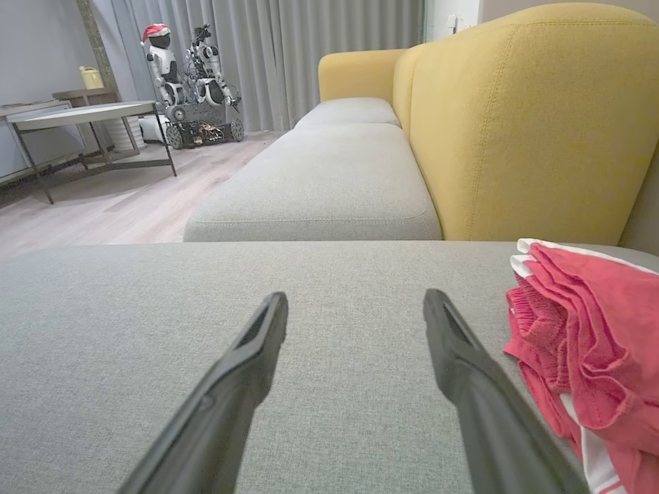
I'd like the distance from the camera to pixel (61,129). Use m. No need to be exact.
about 2.47 m
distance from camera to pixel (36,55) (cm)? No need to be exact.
about 265 cm
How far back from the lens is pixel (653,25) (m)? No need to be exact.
about 0.46 m
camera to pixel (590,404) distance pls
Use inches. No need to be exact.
about 7 in
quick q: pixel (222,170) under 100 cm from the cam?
nope
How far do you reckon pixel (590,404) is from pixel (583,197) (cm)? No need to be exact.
about 50 cm
